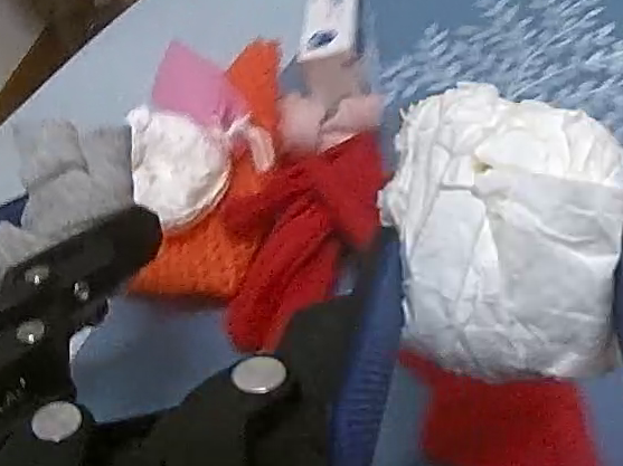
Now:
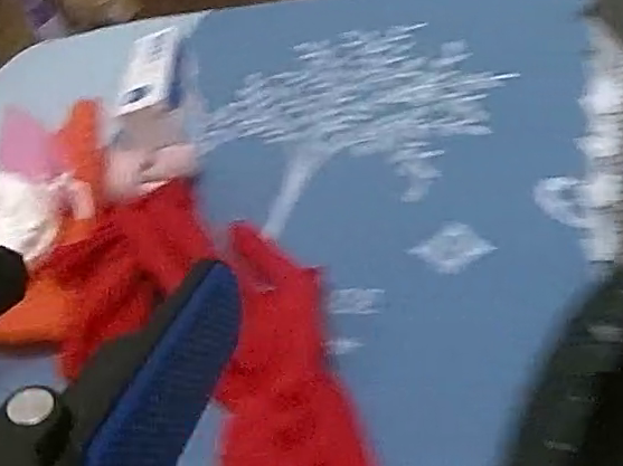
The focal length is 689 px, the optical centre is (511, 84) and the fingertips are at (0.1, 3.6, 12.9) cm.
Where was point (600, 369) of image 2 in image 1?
out of view
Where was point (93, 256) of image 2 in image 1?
[274, 209]
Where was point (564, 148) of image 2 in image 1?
out of view
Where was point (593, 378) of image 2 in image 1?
out of view
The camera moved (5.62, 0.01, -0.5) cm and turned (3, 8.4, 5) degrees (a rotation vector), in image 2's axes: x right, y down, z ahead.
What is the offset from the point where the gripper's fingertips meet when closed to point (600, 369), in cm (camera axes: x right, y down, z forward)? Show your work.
In image 1: out of view, so can't triangulate
Estimated depth ≈ 21.1 cm
Right of the camera ≈ 2.9 cm
Down from the camera ≈ 9.4 cm
From the fingertips = (right, down, depth) - fingertips = (2.9, 9.4, 21.1) - (0.1, 3.6, 12.9) = (2.8, 5.8, 8.2) cm
Is that point where the fingertips would close? no
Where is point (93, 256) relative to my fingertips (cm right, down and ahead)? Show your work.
In image 1: (274, 209)
Lens distortion: too large to triangulate
Estimated depth ≈ 27.0 cm
Right of the camera ≈ -19.5 cm
Down from the camera ≈ 8.0 cm
From the fingertips = (right, down, depth) - fingertips = (-19.5, 8.0, 27.0) - (0.1, 3.6, 12.9) = (-19.6, 4.4, 14.1) cm
Is that point where the fingertips would close? no
